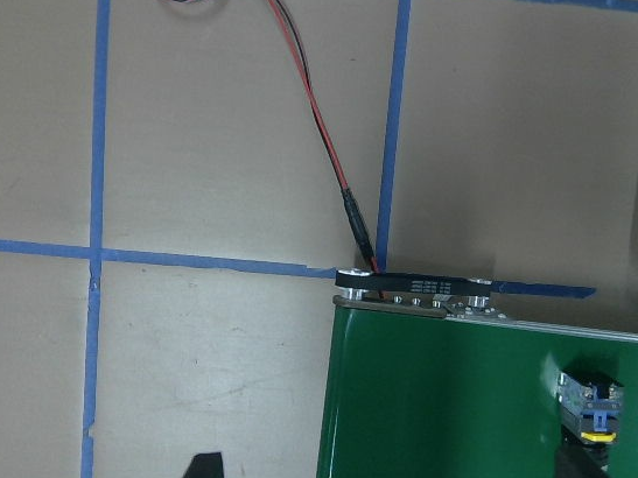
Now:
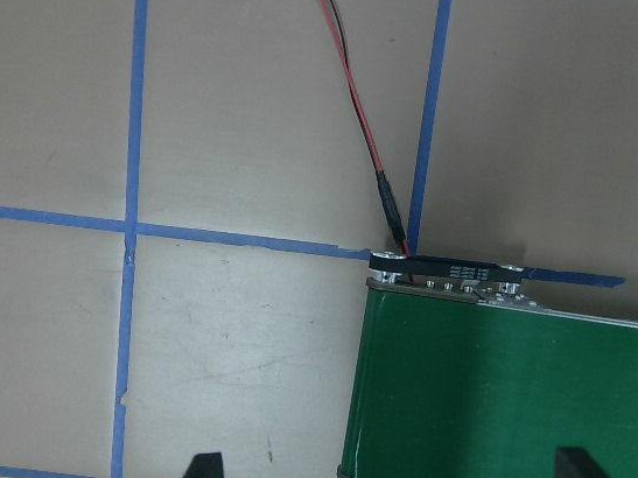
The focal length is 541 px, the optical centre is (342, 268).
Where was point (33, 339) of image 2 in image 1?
out of view
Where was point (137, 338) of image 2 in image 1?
[103, 367]
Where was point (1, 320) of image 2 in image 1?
out of view
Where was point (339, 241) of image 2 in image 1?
[308, 261]
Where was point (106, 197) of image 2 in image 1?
[70, 224]
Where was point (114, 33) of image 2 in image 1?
[76, 60]
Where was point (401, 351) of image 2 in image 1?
[371, 369]
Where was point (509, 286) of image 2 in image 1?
[478, 299]
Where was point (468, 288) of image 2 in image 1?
[436, 303]
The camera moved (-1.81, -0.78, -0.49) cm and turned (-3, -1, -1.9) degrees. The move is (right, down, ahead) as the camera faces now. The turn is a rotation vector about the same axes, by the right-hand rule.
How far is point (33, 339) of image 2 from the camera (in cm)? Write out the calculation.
Match in image 1: out of view, so can't triangulate
Estimated depth ≈ 47.5 cm
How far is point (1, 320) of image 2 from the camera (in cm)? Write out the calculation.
Match in image 1: out of view, so can't triangulate
Estimated depth ≈ 47.2 cm
